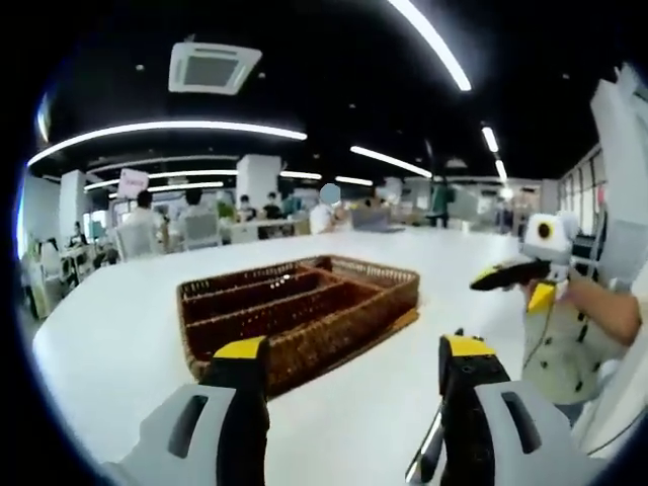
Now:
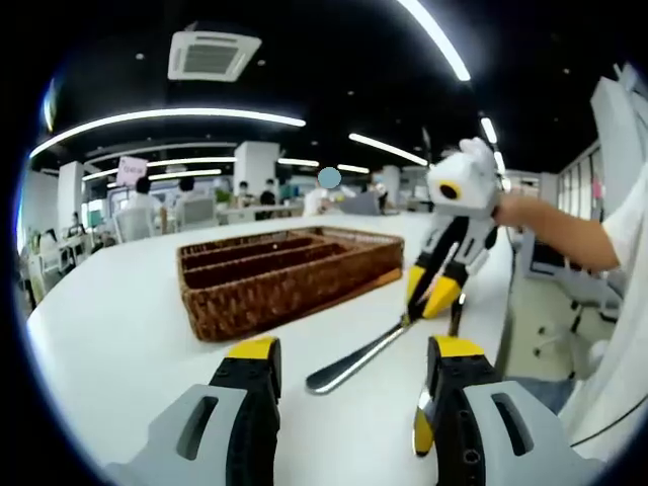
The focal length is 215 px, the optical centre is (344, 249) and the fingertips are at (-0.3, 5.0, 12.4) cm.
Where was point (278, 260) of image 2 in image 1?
[288, 307]
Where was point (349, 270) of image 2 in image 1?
[365, 318]
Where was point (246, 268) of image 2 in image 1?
[253, 318]
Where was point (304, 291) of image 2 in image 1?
[320, 349]
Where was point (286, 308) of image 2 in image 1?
[301, 367]
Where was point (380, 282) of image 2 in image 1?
[396, 327]
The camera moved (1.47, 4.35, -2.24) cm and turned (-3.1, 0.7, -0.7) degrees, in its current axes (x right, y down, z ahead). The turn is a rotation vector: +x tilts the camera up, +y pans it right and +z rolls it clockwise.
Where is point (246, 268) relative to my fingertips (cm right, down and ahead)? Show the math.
Match in image 1: (253, 318)
Lens distortion: too large to triangulate
Estimated depth ≈ 25.8 cm
Right of the camera ≈ -12.7 cm
Down from the camera ≈ 2.5 cm
Offset = (right, down, depth) − fingertips = (-12.7, 2.5, 25.8) − (-0.3, 5.0, 12.4) = (-12.4, -2.5, 13.4) cm
Between the fingers? no
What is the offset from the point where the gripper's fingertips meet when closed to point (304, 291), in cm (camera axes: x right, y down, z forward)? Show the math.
Match in image 1: (320, 349)
Lens distortion: too large to triangulate
Estimated depth ≈ 22.7 cm
Right of the camera = (x − centre x) × depth / focal length = (304 − 344) × 22.7 / 215 = -4.2 cm
Down from the camera = (y − centre y) × depth / focal length = (291 − 249) × 22.7 / 215 = 4.4 cm
Offset = (right, down, depth) − fingertips = (-4.2, 4.4, 22.7) − (-0.3, 5.0, 12.4) = (-3.9, -0.6, 10.3) cm
Between the fingers? no
